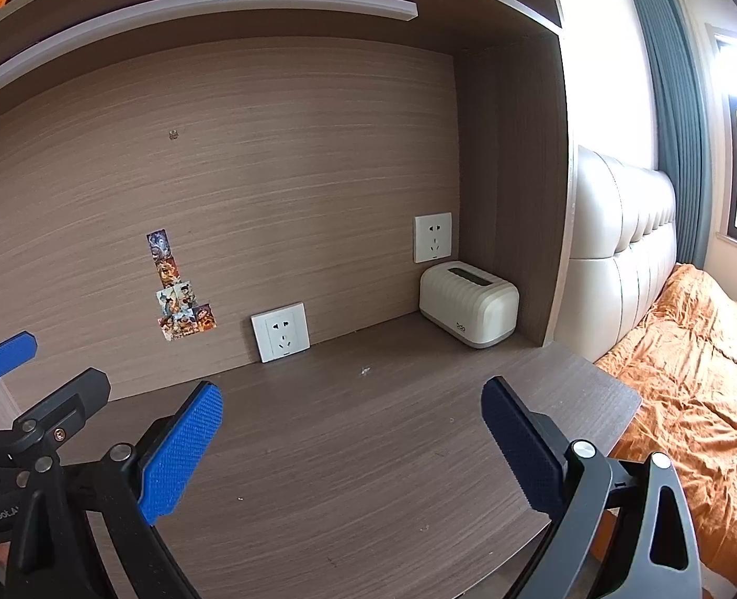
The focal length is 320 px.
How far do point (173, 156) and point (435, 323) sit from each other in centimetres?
49.2

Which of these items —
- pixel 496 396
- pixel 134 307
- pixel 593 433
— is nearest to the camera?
pixel 496 396

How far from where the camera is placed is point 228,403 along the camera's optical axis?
1.333 ft

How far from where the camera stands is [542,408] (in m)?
0.362

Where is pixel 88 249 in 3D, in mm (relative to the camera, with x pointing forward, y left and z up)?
(303, 372, 66)

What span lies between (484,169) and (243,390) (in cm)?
52.7

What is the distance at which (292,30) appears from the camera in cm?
30.5

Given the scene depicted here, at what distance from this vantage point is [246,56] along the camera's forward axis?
1.028 ft

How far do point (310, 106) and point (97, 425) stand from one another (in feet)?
1.891

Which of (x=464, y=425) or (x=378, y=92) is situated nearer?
(x=464, y=425)

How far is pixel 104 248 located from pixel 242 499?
14.06 inches

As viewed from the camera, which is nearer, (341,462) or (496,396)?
(496,396)

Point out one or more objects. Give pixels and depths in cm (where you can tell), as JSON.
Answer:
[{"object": "light bar", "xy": [183, 10]}, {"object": "orange cover", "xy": [698, 360]}, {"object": "cream tissue box", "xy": [467, 311], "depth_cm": 48.1}]

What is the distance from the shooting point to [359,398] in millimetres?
414

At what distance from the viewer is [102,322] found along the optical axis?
34.4 centimetres

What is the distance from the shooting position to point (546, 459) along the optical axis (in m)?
0.066

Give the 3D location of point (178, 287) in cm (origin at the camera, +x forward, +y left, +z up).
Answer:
(39.1, 26.4, 1.5)

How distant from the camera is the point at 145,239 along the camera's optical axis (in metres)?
0.344
